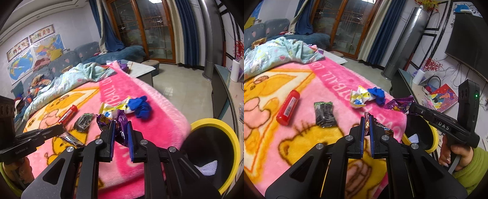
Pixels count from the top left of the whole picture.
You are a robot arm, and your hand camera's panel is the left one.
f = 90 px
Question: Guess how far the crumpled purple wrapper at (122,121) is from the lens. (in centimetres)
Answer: Roughly 12.4 cm.

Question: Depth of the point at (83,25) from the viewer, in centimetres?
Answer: Roughly 240.4 cm.

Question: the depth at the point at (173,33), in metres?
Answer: Roughly 1.468 m.

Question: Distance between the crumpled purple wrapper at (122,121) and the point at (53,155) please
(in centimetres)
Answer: Roughly 26.5 cm.

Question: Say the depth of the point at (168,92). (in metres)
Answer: Roughly 1.173 m.

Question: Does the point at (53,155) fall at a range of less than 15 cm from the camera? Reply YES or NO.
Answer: NO.

